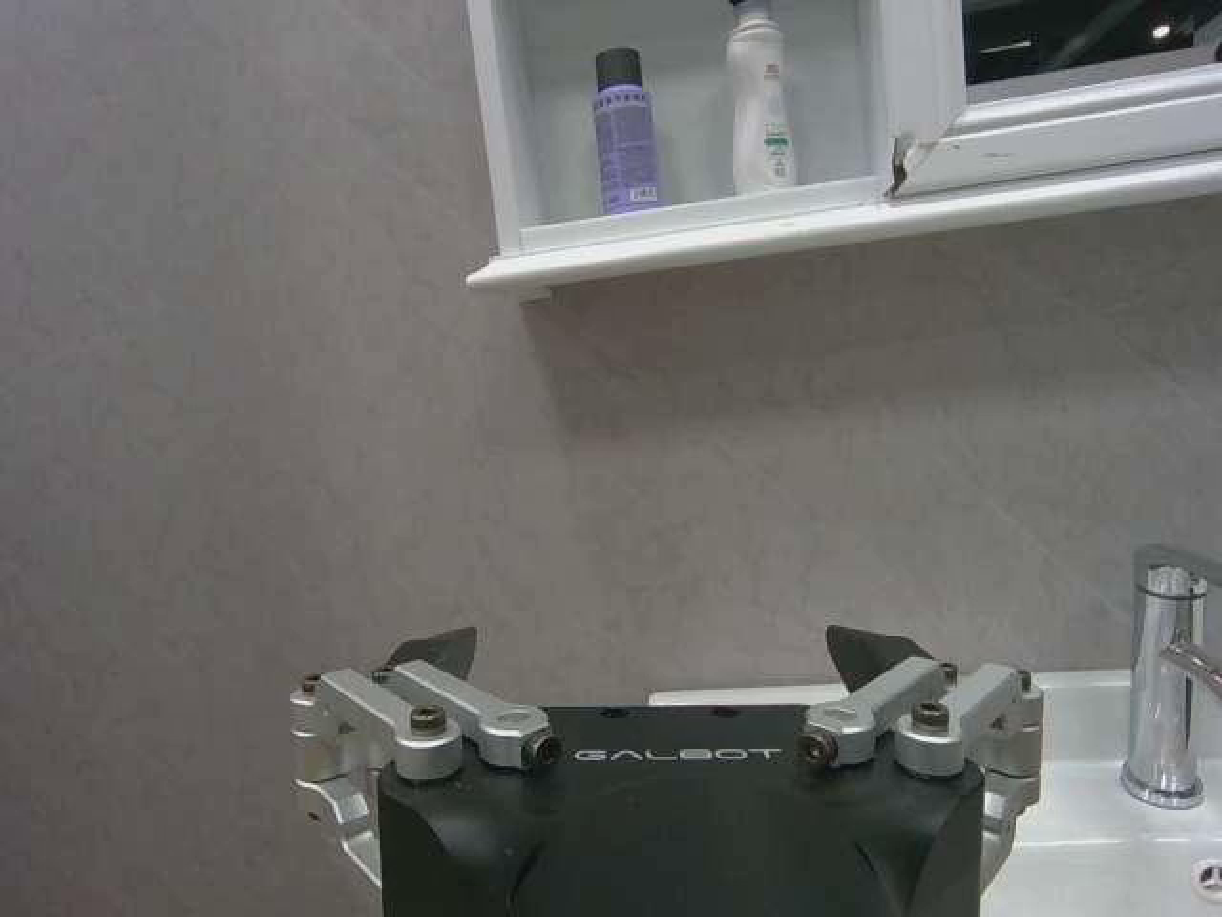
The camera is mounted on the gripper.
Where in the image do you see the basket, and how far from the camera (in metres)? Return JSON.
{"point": null, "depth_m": null}

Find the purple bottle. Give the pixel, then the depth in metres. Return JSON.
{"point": [625, 130], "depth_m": 0.561}

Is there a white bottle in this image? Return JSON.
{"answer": true}

